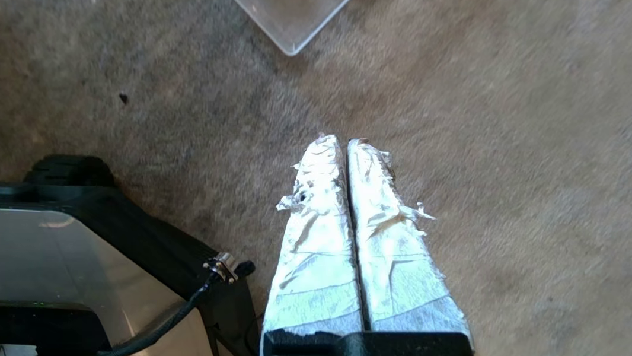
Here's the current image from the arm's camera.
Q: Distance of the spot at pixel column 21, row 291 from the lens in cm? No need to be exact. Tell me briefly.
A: Somewhere near 34cm.
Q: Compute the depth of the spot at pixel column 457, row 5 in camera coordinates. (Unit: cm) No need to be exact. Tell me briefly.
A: About 52cm from the camera.
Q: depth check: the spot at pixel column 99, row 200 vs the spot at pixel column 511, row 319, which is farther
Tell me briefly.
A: I think the spot at pixel column 511, row 319.
